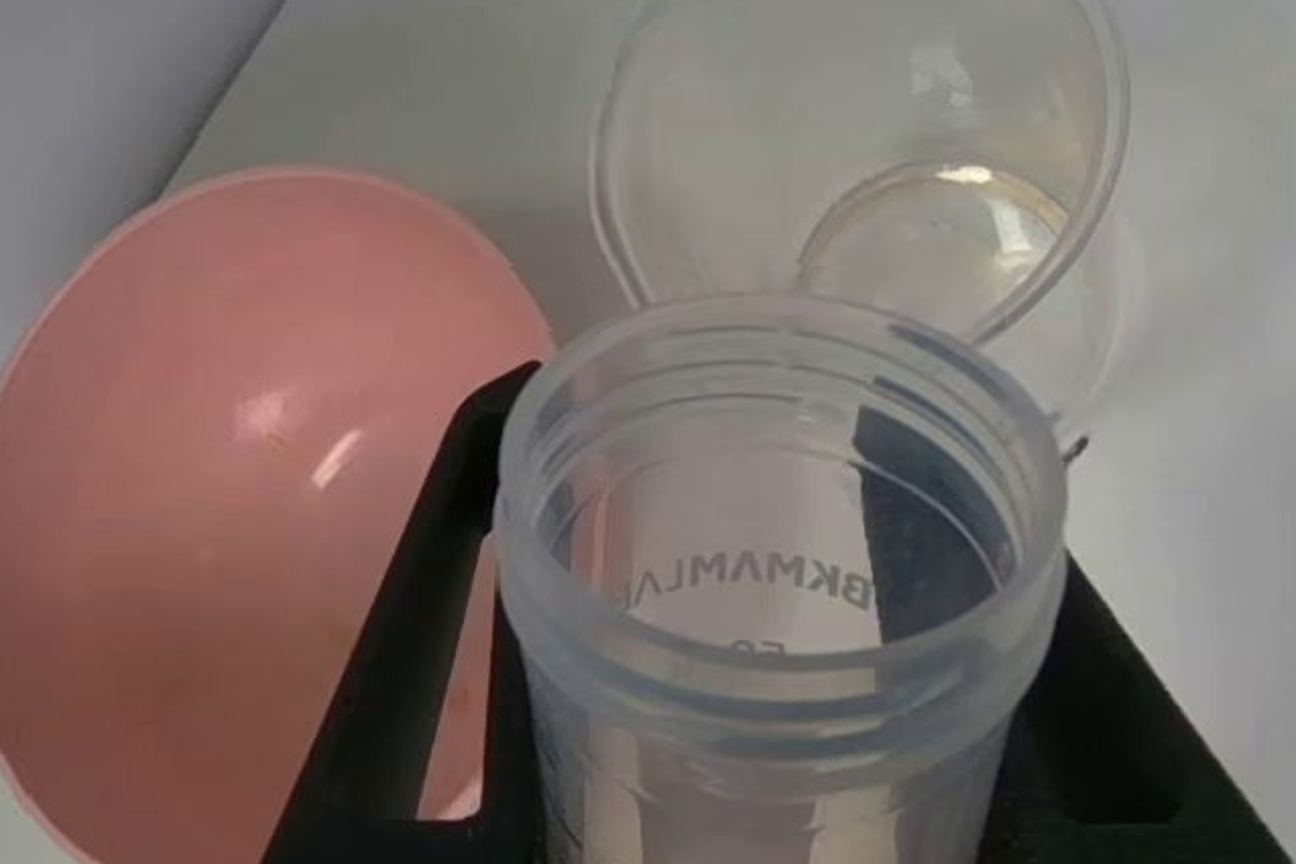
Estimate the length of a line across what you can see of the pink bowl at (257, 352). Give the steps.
Actual size ≈ 14.7 cm
Edge pixels: (27, 805), (377, 179)
Apparent size = sqrt((377 - 27)^2 + (805 - 179)^2) = 717 px
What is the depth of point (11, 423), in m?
0.291
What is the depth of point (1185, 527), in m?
0.269
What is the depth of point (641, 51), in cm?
20.9
